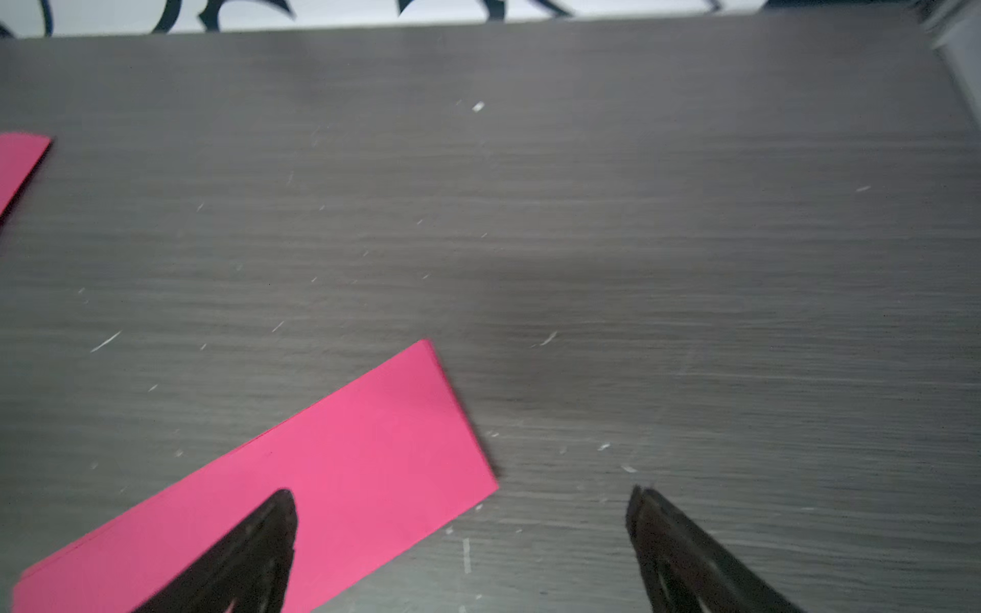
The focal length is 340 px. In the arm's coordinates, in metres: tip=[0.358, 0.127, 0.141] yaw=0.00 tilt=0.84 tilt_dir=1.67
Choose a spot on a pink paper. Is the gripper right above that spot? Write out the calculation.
Pink paper: pixel (379, 463)
Going straight down, the gripper lands at: (500, 475)
Error right in the picture ≈ -0.078 m
Error up in the picture ≈ 0.006 m
Picture right, in the arm's axes = (cos(yaw), sin(yaw)) = (cos(0.00), sin(0.00)) = (1.000, 0.000)
Picture up, in the arm's axes = (-sin(yaw), cos(yaw)) = (0.000, 1.000)
Move = error right × picture right + error up × picture up = -0.078 × (1.000, 0.000) + 0.006 × (0.000, 1.000) = (-0.078, 0.006) m
New position = tip + move = (0.358, 0.127) + (-0.078, 0.006) = (0.280, 0.133) m
Length of the move = √((-0.078)² + 0.006²) = 0.078 m
Lined up (within 0.02 m)? 0.078 ≥ 0.02, so no
